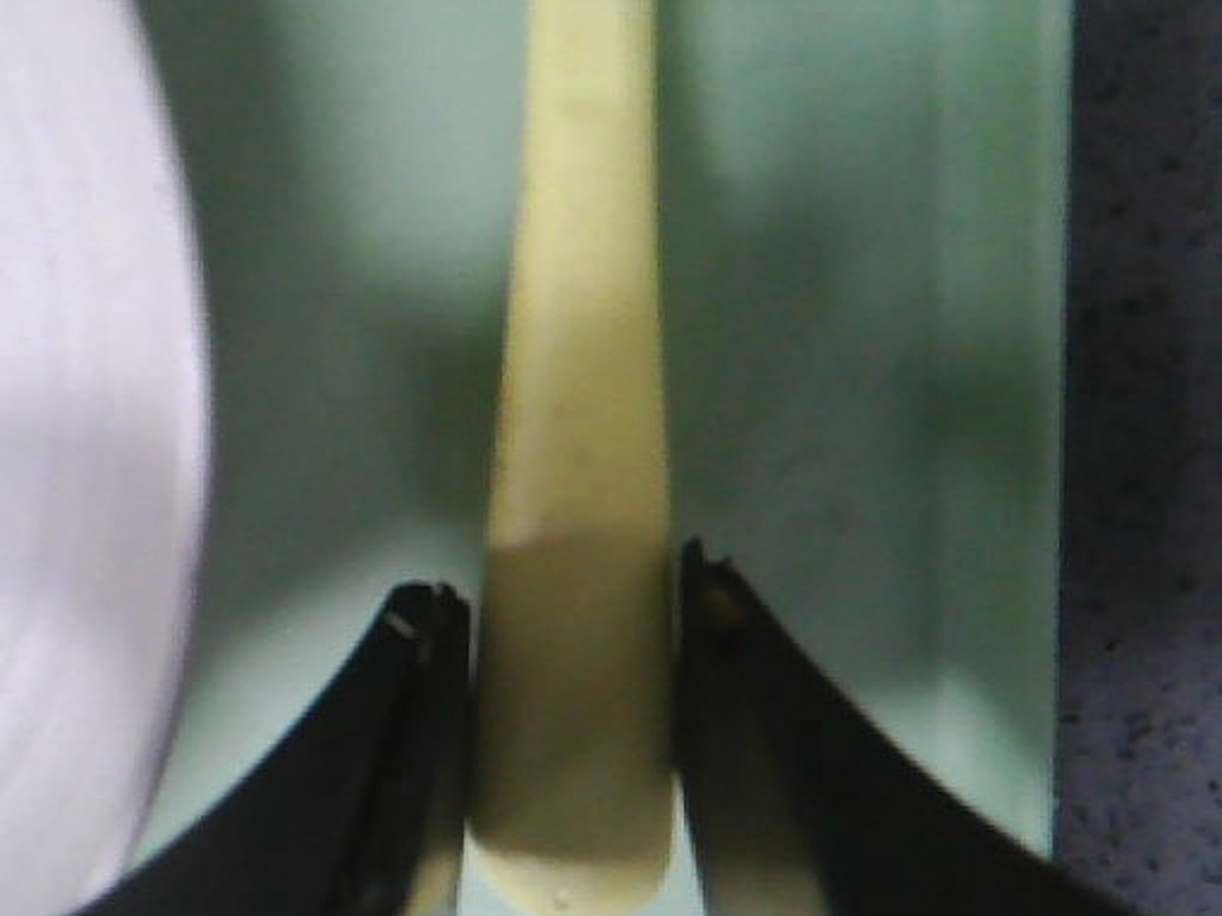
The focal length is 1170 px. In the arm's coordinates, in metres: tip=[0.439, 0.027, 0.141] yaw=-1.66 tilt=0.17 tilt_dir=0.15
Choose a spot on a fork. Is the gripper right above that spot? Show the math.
Fork: pixel (577, 424)
Going straight down, the gripper lands at: (577, 671)
Offset right in the picture ≈ 0.000 m
Offset up in the picture ≈ 0.025 m
Picture right, in the arm's axes = (cos(yaw), sin(yaw)) = (cos(-1.66), sin(-1.66)) = (-0.089, -0.996)
Picture up, in the arm's axes = (-sin(yaw), cos(yaw)) = (0.996, -0.089)
Move = offset right × picture right + offset up × picture up = 0.000 × (-0.089, -0.996) + 0.025 × (0.996, -0.089) = (0.025, -0.002) m
Goal = tip + move = (0.439, 0.027) + (0.025, -0.002) = (0.464, 0.025) m
Length of the move = √(0.025² + (-0.002)²) = 0.025 m
Lined up (within 0.02 m)? 0.025 ≥ 0.02, so no
